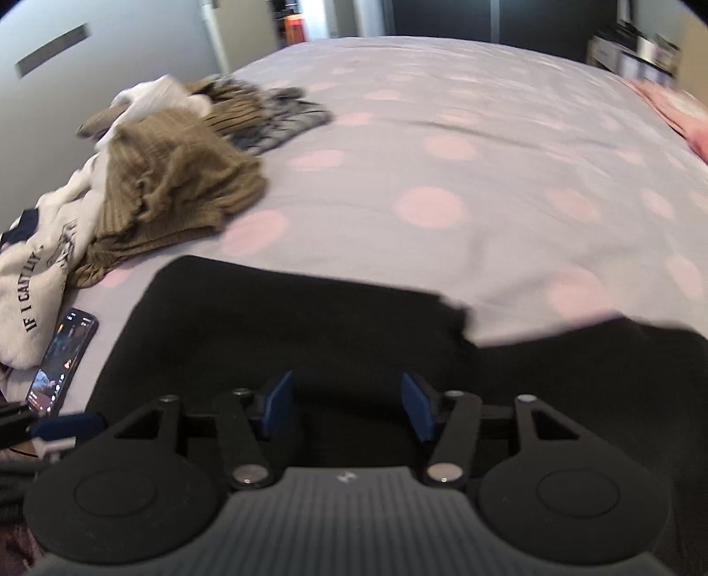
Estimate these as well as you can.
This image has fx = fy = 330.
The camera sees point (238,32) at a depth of 156.4cm.
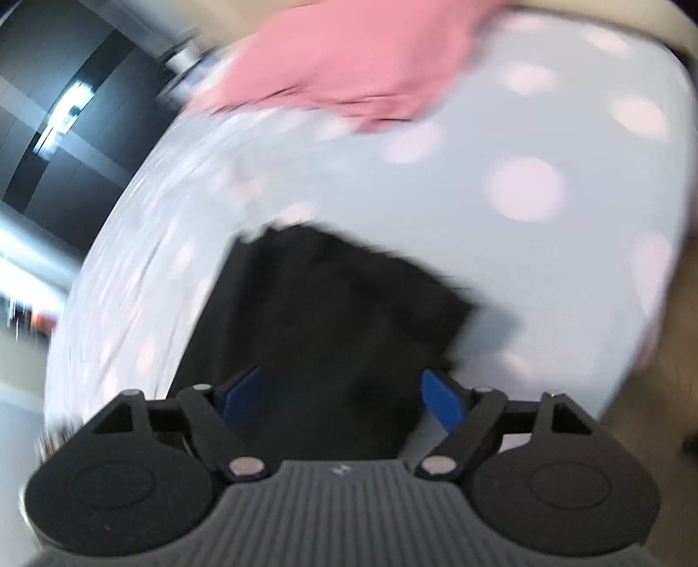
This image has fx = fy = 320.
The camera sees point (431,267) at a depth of 27.3cm.
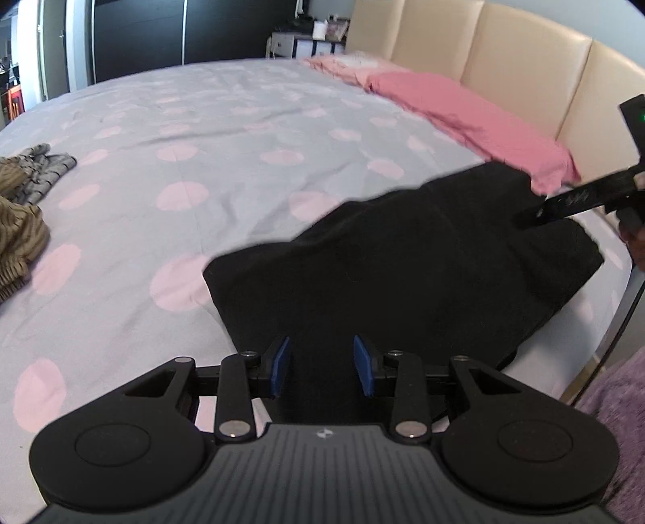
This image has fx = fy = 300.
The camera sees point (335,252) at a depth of 21.8cm.
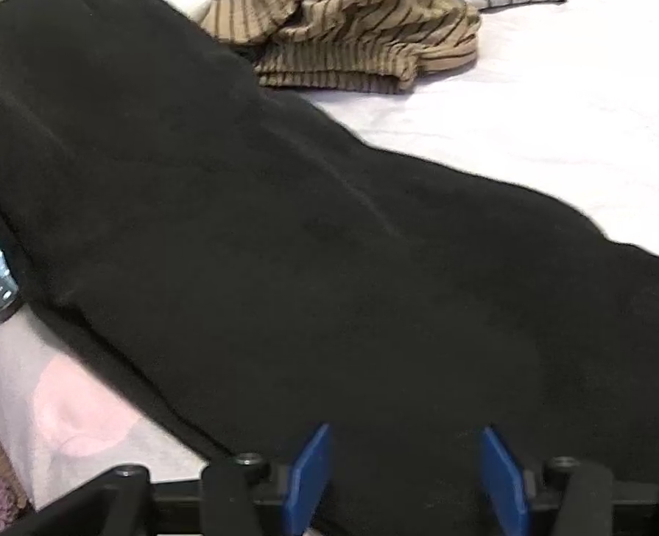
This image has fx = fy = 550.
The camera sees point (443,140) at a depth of 34.3cm.
